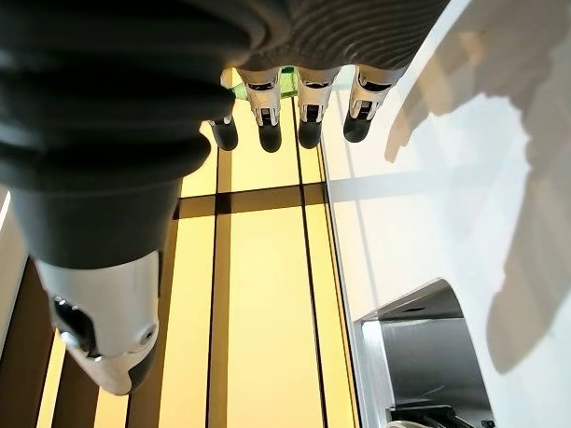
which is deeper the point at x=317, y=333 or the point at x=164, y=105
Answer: the point at x=317, y=333
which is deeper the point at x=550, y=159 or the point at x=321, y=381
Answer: the point at x=321, y=381
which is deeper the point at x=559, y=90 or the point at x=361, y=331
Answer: the point at x=361, y=331
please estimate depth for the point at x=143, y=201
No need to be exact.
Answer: around 6 cm
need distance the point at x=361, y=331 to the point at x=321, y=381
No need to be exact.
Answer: around 16 cm
